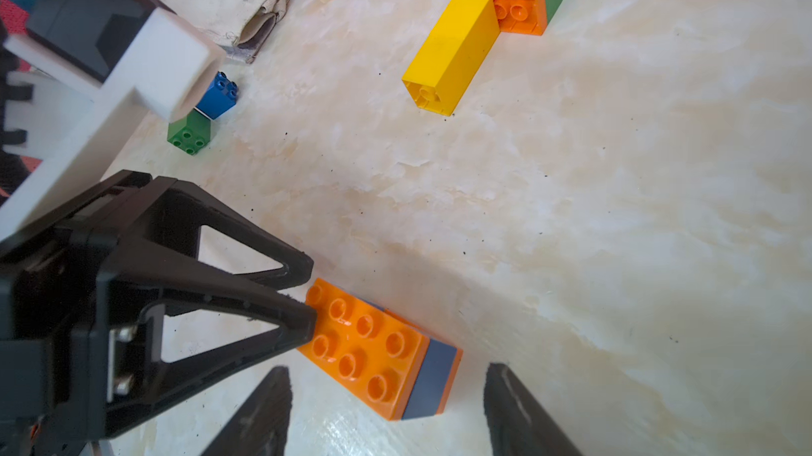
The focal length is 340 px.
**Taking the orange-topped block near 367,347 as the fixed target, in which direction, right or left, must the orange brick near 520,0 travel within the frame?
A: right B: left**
B

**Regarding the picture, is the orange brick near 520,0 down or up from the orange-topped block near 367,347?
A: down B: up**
B

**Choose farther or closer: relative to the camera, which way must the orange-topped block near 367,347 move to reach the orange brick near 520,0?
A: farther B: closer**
A

